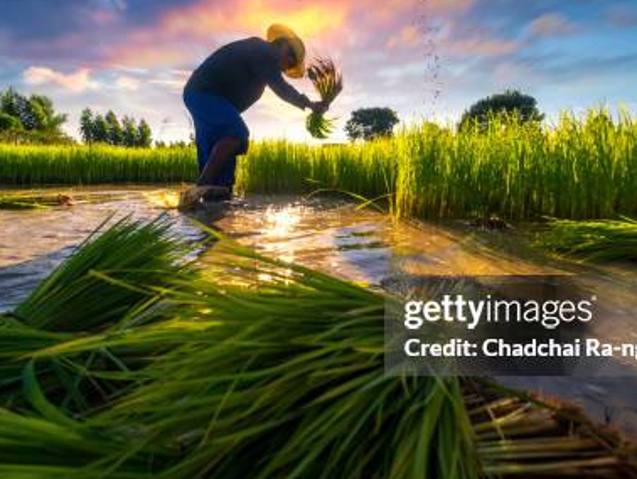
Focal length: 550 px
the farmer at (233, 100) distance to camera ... 3.80 m
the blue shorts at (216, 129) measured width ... 0.33 m
